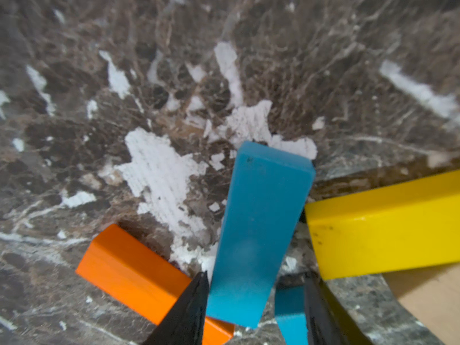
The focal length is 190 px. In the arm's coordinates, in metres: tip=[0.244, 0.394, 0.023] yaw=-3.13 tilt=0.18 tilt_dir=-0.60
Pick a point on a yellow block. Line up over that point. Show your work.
Yellow block: pixel (457, 216)
Going straight down, the gripper lands at: (256, 283)
Error right in the image ≈ 0.072 m
Error up in the image ≈ 0.044 m
Image right, in the arm's axes = (cos(yaw), sin(yaw)) = (cos(-3.13), sin(-3.13)) = (-1.000, -0.012)
Image up, in the arm's axes = (-sin(yaw), cos(yaw)) = (0.012, -1.000)
Move = error right * image right + error up * image up = 0.072 * (-1.000, -0.012) + 0.044 * (0.012, -1.000) = (-0.071, -0.045) m
Target = tip + move = (0.244, 0.394) + (-0.071, -0.045) = (0.173, 0.349) m
Length of the move = sqrt((-0.071)^2 + (-0.045)^2) = 0.084 m
Lined up already (within 0.02 m)? 0.084 >= 0.02, so no
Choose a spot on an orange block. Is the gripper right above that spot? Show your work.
Orange block: pixel (120, 265)
Going straight down, the gripper lands at: (256, 283)
Error right in the image ≈ -0.069 m
Error up in the image ≈ 0.006 m
Image right, in the arm's axes = (cos(yaw), sin(yaw)) = (cos(-3.13), sin(-3.13)) = (-1.000, -0.012)
Image up, in the arm's axes = (-sin(yaw), cos(yaw)) = (0.012, -1.000)
Move = error right * image right + error up * image up = -0.069 * (-1.000, -0.012) + 0.006 * (0.012, -1.000) = (0.069, -0.005) m
Target = tip + move = (0.244, 0.394) + (0.069, -0.005) = (0.313, 0.389) m
Length of the move = sqrt(0.069^2 + (-0.005)^2) = 0.069 m
Lined up (within 0.02 m)? 0.069 >= 0.02, so no
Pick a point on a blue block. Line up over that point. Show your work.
Blue block: pixel (290, 318)
Going straight down, the gripper lands at: (256, 283)
Error right in the image ≈ 0.018 m
Error up in the image ≈ -0.017 m
Image right, in the arm's axes = (cos(yaw), sin(yaw)) = (cos(-3.13), sin(-3.13)) = (-1.000, -0.012)
Image up, in the arm's axes = (-sin(yaw), cos(yaw)) = (0.012, -1.000)
Move = error right * image right + error up * image up = 0.018 * (-1.000, -0.012) + (-0.017) * (0.012, -1.000) = (-0.018, 0.017) m
Target = tip + move = (0.244, 0.394) + (-0.018, 0.017) = (0.226, 0.411) m
Length of the move = sqrt((-0.018)^2 + 0.017^2) = 0.025 m
Lined up already (within 0.02 m)? 0.025 >= 0.02, so no
